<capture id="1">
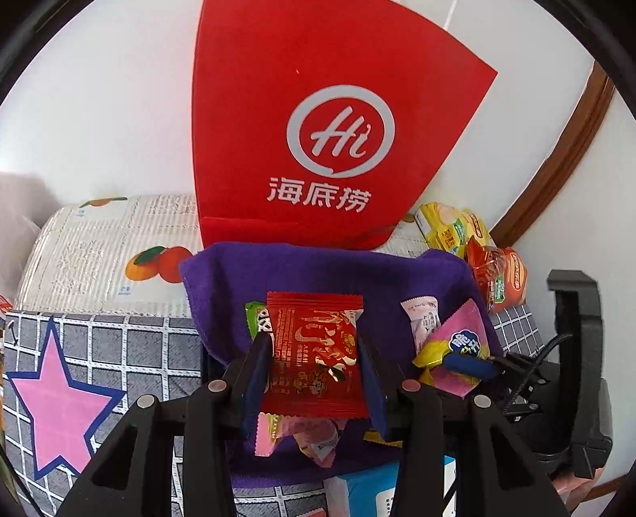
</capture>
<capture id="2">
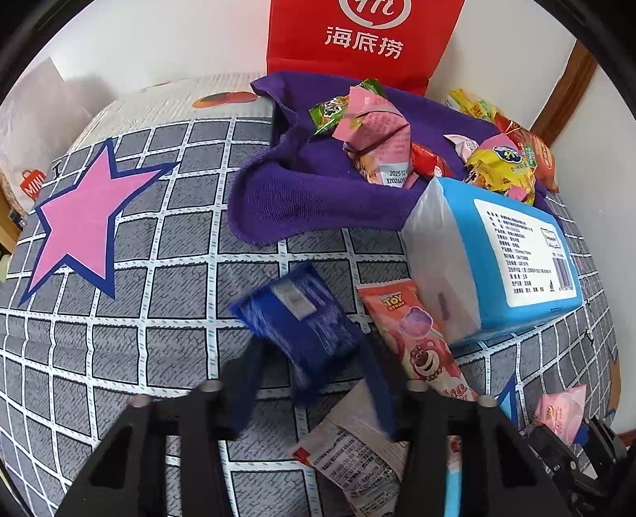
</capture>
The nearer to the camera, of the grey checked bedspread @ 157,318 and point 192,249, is the grey checked bedspread @ 157,318.
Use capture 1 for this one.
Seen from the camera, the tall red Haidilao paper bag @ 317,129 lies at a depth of 16.5 cm.
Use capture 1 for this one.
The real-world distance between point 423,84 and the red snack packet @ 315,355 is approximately 19.5 cm.
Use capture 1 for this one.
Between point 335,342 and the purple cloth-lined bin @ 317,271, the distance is 14.2 cm.
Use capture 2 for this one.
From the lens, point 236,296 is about 12.8 cm away.
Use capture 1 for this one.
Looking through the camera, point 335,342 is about 11.2 cm away.
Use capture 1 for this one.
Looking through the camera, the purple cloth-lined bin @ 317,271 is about 25.1 cm away.
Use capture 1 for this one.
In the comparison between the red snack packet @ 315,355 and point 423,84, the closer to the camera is the red snack packet @ 315,355.
